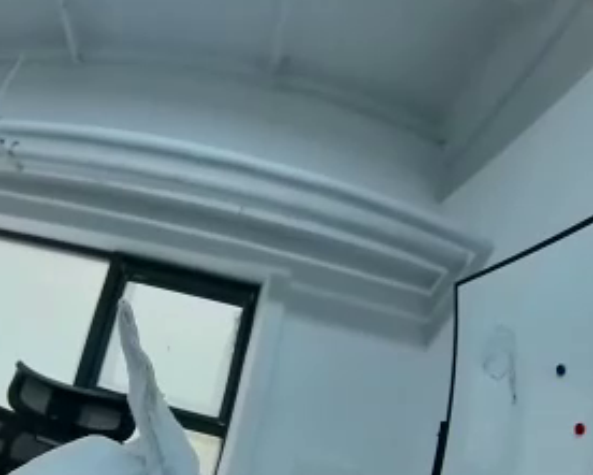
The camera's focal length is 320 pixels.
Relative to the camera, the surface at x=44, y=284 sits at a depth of 1.62 metres.
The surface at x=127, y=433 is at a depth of 0.61 metres.
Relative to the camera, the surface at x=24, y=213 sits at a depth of 1.48 metres.
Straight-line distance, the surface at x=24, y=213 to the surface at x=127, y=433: 1.61 metres.
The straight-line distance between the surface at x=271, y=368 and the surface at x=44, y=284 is 1.52 metres.
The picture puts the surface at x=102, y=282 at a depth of 1.75 metres.
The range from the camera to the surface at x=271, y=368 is 1.57 metres.
